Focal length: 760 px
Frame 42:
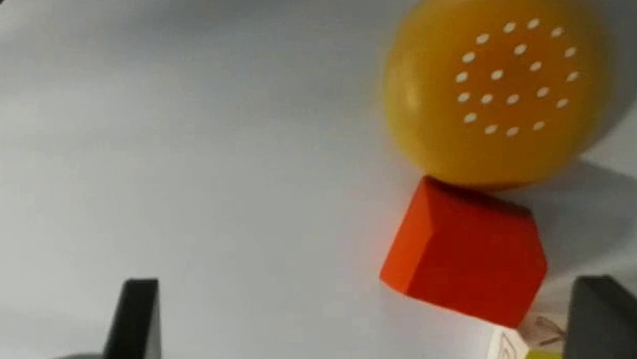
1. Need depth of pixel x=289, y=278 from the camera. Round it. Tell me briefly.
It's about 28 cm away.
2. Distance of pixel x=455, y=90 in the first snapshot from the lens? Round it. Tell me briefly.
Around 24 cm.
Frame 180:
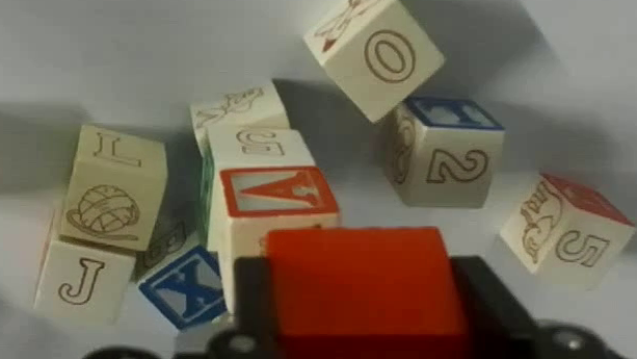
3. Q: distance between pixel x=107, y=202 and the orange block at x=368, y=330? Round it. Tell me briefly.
It's about 13 cm.
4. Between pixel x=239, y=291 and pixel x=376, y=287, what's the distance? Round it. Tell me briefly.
It comes to 3 cm.
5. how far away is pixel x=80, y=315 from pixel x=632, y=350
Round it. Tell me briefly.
It comes to 27 cm.
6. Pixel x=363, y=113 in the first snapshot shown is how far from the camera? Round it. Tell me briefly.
Approximately 26 cm.
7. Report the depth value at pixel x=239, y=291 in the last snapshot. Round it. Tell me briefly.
15 cm or so.
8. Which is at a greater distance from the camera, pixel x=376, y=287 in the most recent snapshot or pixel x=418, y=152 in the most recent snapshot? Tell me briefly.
The farther one is pixel x=418, y=152 in the most recent snapshot.
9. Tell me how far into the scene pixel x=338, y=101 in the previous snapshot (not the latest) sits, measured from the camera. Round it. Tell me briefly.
It's about 26 cm away.
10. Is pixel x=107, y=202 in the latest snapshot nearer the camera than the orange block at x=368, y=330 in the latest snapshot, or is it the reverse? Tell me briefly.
The orange block at x=368, y=330 in the latest snapshot, I think.
